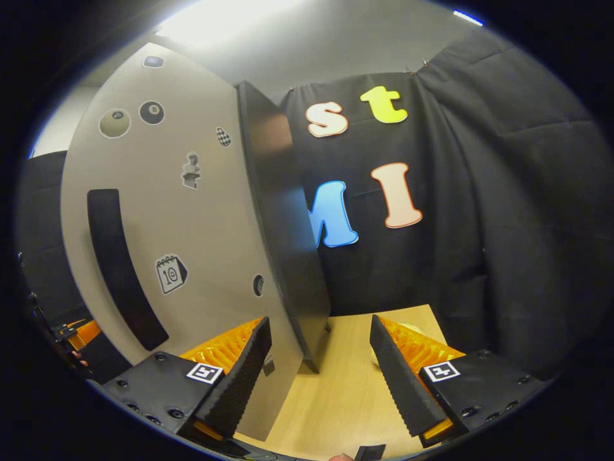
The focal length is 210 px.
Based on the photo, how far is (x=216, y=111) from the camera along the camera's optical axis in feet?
0.901

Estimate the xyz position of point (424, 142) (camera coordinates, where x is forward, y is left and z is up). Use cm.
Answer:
(65.9, -46.4, 40.9)

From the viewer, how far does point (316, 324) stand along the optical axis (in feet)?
1.667

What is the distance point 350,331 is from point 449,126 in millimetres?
982

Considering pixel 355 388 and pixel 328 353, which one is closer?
pixel 355 388

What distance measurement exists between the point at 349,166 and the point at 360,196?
14.8 centimetres

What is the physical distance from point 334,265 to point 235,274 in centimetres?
61.9

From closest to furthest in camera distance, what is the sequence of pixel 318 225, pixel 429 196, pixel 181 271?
pixel 181 271 < pixel 429 196 < pixel 318 225

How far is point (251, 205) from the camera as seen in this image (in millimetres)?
357

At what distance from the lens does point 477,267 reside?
0.559 m

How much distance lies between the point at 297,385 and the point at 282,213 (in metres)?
0.543

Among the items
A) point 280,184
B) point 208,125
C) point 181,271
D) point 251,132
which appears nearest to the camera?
point 181,271

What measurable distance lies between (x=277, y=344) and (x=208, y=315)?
18.8cm

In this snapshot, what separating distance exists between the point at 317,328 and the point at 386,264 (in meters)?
0.429

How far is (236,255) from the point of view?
29.0cm

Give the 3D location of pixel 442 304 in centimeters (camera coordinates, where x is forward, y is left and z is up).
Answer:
(68.4, -57.6, -35.7)

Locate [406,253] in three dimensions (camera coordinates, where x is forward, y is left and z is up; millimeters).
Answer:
(743, -394, -104)

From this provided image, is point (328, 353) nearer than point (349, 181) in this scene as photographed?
Yes

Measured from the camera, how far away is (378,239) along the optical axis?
77.7 centimetres

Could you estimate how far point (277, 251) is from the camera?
38.7cm

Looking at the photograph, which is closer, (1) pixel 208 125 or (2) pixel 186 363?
(2) pixel 186 363

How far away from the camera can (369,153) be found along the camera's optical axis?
752mm

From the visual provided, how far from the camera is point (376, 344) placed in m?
0.117
